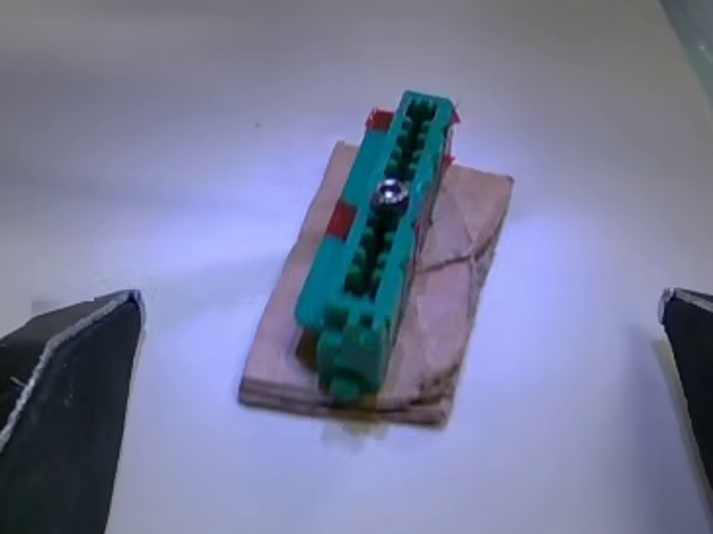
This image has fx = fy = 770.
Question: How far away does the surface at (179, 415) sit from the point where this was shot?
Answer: 10.0 cm.

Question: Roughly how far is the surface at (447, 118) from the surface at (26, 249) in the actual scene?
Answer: 6.6 cm.

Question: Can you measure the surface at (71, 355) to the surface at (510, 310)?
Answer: 6.4 cm.

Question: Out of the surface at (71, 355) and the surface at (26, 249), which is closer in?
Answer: The surface at (71, 355).

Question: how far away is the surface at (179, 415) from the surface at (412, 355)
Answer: 3.2 cm.

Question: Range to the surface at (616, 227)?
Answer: 12.7 cm.

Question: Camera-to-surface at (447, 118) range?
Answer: 11.5 cm.

